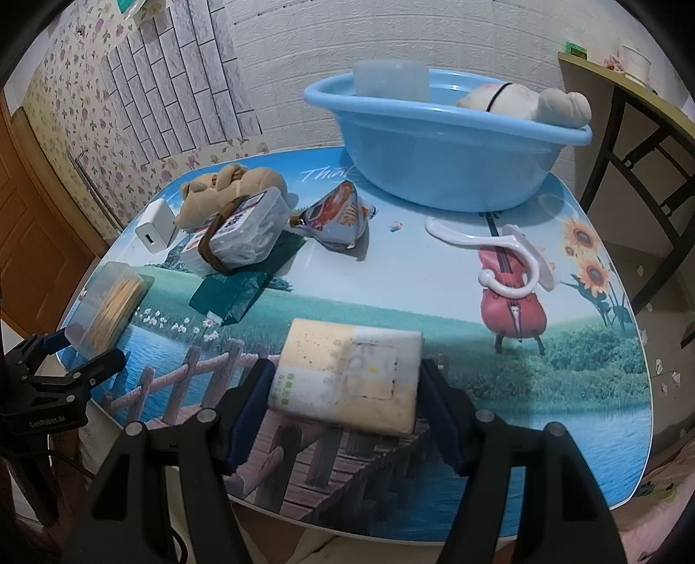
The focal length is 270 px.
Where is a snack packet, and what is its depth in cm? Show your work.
Pixel: (339, 215)
Edges: (314, 238), (359, 197)
Apparent size = sqrt((359 - 314)**2 + (238 - 197)**2) = 61 px
True size ~ 4.0 cm
Depth = focal length * true size / apparent size = 270 * 4.0 / 61 = 17.7 cm
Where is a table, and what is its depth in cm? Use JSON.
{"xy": [391, 295], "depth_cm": 15.3}
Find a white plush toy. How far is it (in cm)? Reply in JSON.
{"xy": [526, 104], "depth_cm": 11.3}
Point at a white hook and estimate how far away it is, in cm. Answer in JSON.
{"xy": [534, 264], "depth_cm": 13.7}
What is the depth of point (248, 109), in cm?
63.2
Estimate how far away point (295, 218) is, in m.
0.183
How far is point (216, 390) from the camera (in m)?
0.130
